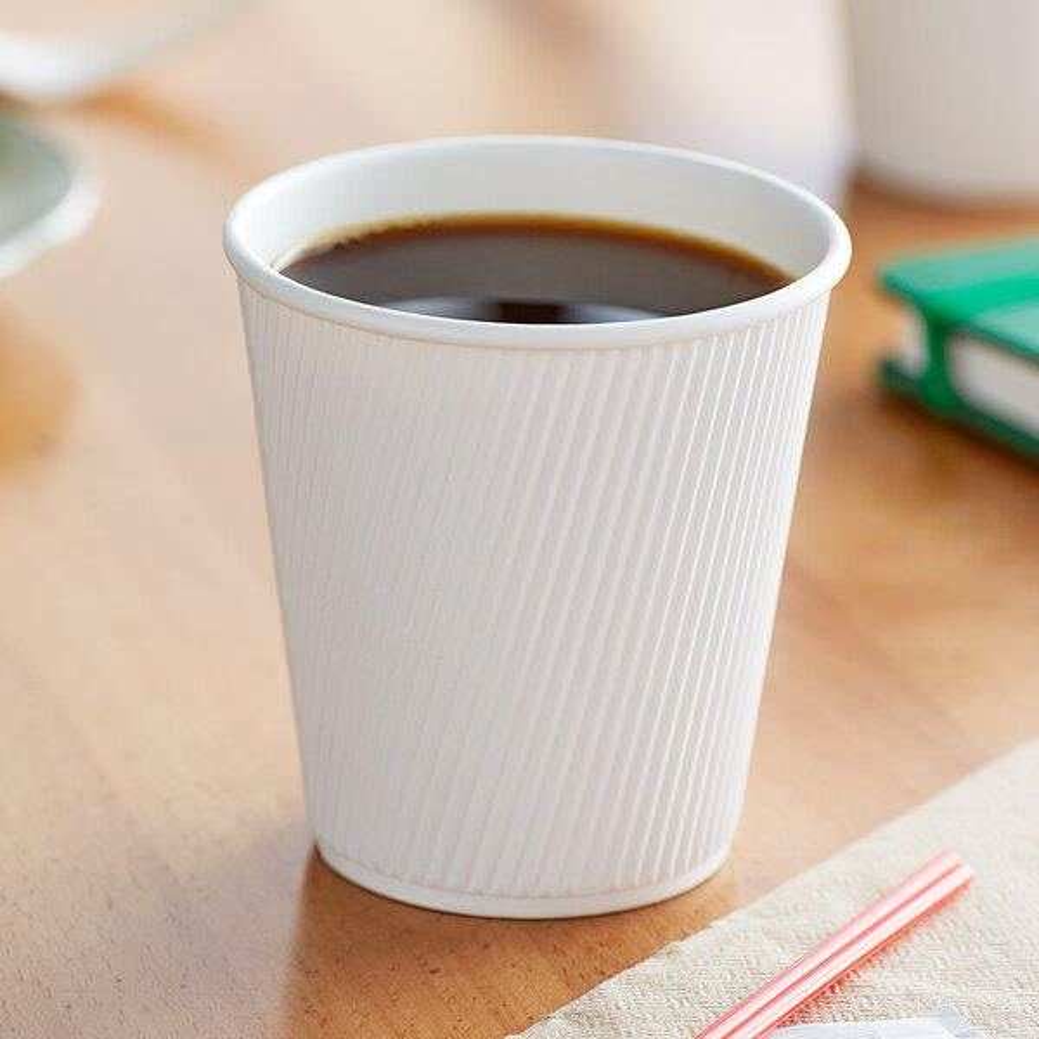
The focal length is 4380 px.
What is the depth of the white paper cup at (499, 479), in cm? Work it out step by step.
Edges: (533, 135), (533, 919)
Real size ≈ 10.1 cm
Apparent size = 919 - 135 = 784 px
Distance = focal length * real size / apparent size = 4380 * 10.1 / 784 = 56.4 cm
